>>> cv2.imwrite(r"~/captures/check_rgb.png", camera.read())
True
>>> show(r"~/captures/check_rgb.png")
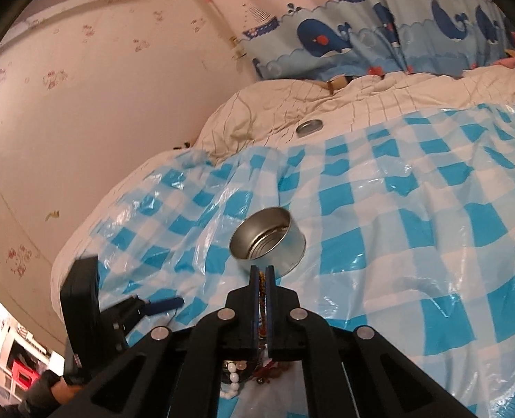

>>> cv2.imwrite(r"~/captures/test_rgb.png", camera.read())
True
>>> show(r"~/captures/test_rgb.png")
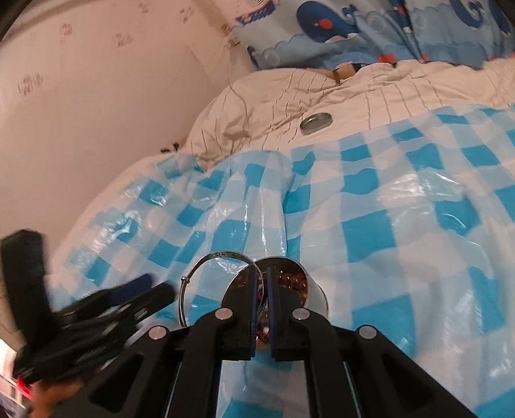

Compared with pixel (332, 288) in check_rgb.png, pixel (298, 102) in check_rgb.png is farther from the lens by 68.8 cm.
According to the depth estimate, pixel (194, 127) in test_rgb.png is 81.5 cm from the camera.
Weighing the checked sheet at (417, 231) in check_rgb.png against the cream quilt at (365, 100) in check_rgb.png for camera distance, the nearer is the checked sheet.
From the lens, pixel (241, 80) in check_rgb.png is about 112.2 cm away.
